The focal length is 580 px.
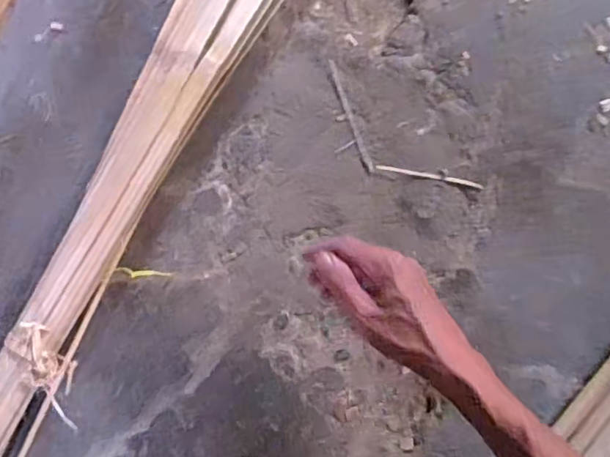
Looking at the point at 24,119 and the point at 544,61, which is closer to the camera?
the point at 24,119

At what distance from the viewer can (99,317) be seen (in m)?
0.559

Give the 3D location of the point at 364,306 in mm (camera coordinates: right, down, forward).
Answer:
(44, 58, 425)

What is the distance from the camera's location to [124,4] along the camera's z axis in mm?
600

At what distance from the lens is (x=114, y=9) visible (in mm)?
599

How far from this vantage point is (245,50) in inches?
22.93

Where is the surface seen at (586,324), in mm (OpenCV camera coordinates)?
(303, 103, 619)

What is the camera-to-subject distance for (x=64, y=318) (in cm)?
53.0

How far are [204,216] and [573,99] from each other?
1.407 ft

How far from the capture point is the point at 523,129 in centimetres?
63.6

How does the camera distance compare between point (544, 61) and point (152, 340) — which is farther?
point (544, 61)

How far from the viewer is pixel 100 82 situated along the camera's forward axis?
60.2 centimetres

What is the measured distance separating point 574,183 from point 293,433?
0.406 m

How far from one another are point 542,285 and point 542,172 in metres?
0.124

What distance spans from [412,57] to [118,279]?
390mm

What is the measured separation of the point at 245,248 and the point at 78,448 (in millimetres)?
250

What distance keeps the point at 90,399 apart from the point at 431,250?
1.229ft

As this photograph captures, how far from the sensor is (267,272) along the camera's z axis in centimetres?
59.3

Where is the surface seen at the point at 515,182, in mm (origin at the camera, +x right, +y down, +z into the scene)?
(230, -50, 629)

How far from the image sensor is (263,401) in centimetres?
57.8

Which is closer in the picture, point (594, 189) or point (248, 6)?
point (248, 6)
